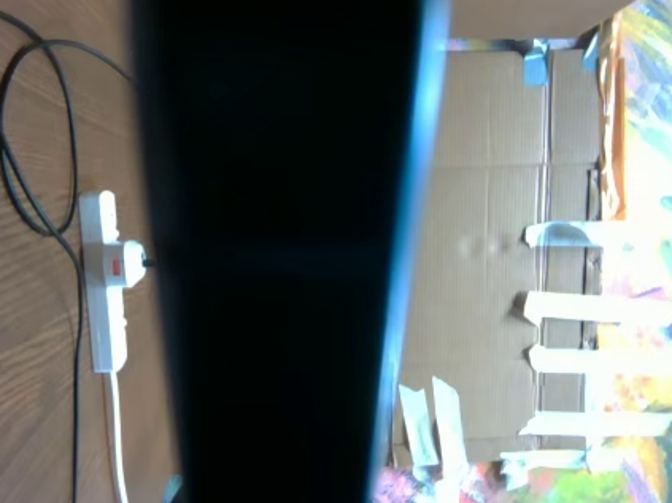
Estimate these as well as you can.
Pixel (7, 440): less than 70 cm from camera? -> Yes
Which is nearest the camera out of pixel (491, 226) and pixel (24, 135)? -> Pixel (24, 135)
What depth does the camera see pixel (580, 164) at? -> 105.5 cm
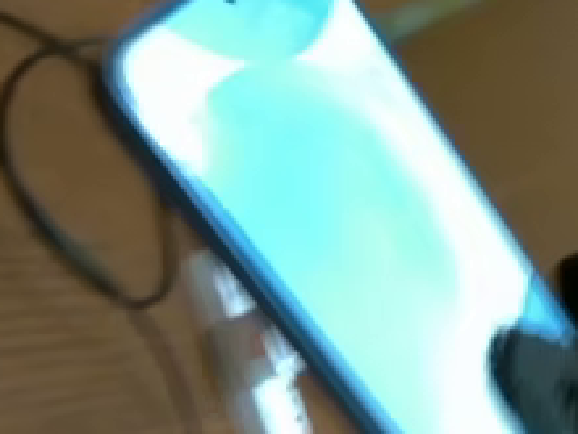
Pixel (185, 59): less than 7 cm from camera? -> No
Which is nearest the camera out of pixel (53, 382) and pixel (179, 159)? -> Pixel (179, 159)
What depth does the camera see pixel (308, 169) at? -> 16.6 cm
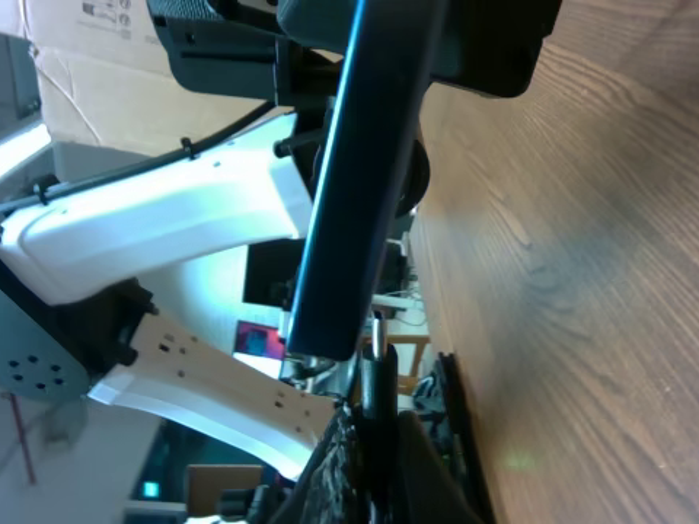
Pixel (491, 99): less than 120 cm from camera? -> Yes
Which is nearest the camera out of pixel (551, 271) and pixel (34, 227)? -> Pixel (34, 227)
What depth does the camera see pixel (546, 328) at? -> 38.8 cm
